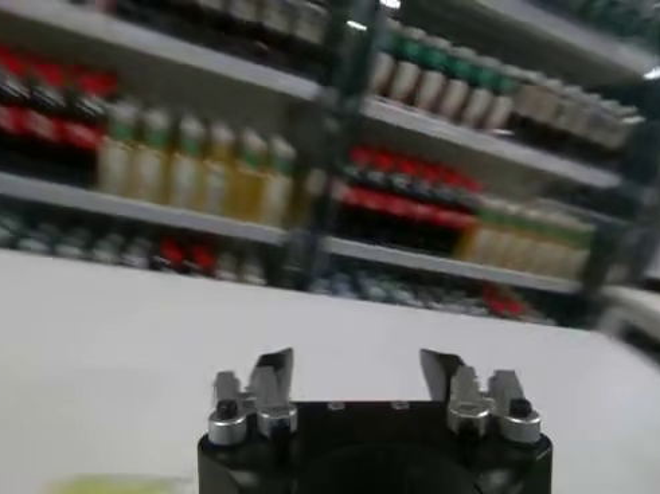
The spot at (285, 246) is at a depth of 1.11m.
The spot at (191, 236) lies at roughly 1.21m from the camera.
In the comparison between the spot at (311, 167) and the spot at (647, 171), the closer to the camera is the spot at (311, 167).
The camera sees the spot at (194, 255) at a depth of 1.13m.
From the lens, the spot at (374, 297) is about 1.26m away.
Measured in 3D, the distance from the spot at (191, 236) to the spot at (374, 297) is 0.53m.
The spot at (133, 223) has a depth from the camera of 1.22m.
